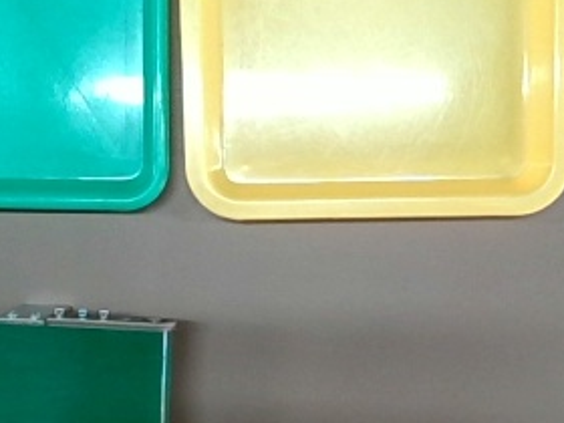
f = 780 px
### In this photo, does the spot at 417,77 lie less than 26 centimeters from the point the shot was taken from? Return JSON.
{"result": false}

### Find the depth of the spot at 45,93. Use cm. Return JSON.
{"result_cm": 56.3}

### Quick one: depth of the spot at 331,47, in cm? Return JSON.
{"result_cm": 55.9}

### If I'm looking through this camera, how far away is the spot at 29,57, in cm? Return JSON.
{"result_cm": 56.2}

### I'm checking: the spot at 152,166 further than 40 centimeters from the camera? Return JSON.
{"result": true}

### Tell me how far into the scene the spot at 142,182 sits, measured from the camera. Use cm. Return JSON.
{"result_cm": 55.0}

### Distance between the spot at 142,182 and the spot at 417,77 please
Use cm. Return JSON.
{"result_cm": 20.8}

